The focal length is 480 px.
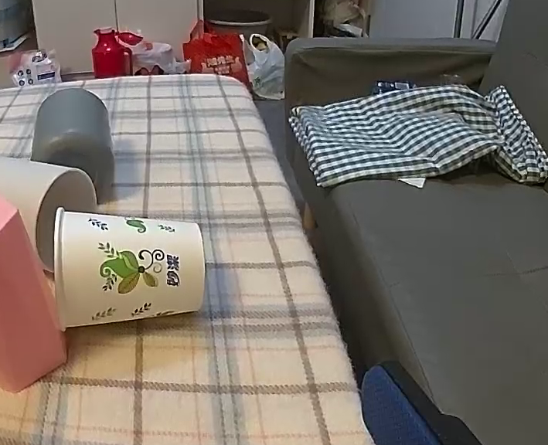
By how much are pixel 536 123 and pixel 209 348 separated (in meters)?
0.92

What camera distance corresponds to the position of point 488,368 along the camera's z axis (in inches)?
20.27

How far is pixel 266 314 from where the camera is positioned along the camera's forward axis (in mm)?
289

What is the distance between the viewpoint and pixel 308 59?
1.05m

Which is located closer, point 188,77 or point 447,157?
point 188,77

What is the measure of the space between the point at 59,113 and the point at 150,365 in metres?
0.23

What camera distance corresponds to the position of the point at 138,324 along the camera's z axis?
0.889 feet

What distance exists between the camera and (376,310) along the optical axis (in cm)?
63.6

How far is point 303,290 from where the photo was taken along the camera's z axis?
307mm

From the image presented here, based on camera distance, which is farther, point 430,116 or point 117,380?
point 430,116

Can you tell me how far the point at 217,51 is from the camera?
1752 millimetres

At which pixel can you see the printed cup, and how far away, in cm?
[128,269], 23.7 cm

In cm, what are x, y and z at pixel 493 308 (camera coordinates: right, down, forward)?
(30.4, 11.3, 59.5)

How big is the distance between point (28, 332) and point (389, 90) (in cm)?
98.9

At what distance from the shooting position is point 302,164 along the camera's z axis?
3.168ft

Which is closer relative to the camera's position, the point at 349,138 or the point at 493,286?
the point at 493,286

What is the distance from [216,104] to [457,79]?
31.56 inches

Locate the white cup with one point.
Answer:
[20, 191]

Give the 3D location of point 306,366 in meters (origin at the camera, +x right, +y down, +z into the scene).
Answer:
(0.020, 0.079, 0.257)
